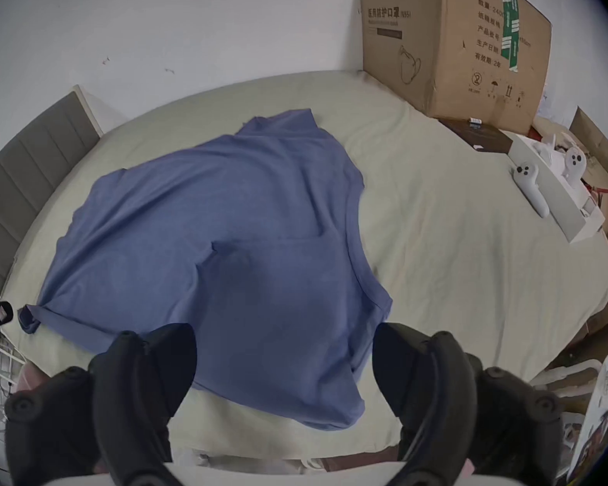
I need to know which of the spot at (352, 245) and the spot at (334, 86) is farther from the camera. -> the spot at (334, 86)
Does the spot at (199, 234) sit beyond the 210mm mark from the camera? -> yep
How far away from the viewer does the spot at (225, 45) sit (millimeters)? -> around 656mm
